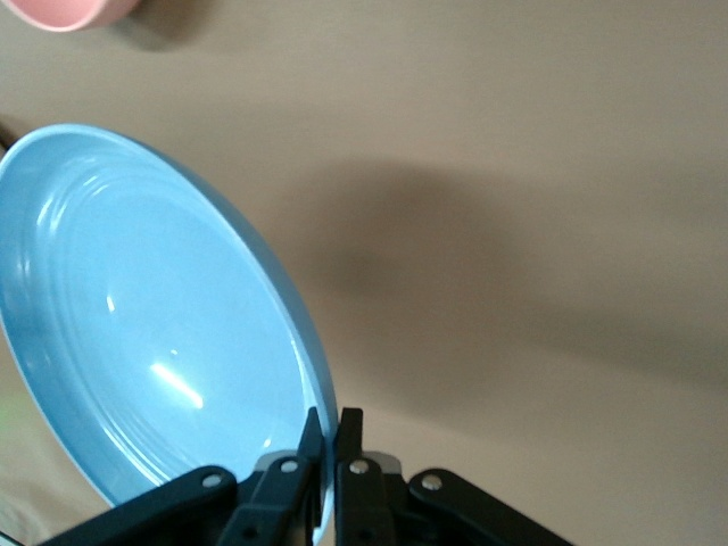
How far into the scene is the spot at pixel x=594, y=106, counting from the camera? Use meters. 0.240
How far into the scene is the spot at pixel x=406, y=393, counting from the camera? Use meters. 0.360
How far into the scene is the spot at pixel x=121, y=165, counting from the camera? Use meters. 0.163
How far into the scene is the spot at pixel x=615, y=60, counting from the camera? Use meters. 0.229
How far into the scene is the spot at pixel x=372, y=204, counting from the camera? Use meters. 0.310
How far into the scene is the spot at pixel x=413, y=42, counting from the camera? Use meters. 0.261
